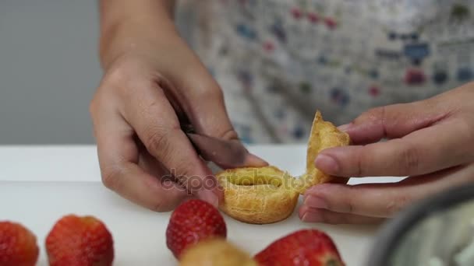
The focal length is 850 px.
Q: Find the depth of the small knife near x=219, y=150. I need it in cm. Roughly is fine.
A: In camera coordinates, the small knife near x=219, y=150 has a depth of 46 centimetres.
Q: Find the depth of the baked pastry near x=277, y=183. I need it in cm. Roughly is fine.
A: In camera coordinates, the baked pastry near x=277, y=183 has a depth of 46 centimetres.
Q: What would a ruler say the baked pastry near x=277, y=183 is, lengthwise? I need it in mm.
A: The longest visible dimension of the baked pastry near x=277, y=183 is 75 millimetres.
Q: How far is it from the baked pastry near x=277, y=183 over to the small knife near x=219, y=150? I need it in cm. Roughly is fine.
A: The real-world distance between the baked pastry near x=277, y=183 and the small knife near x=219, y=150 is approximately 4 centimetres.
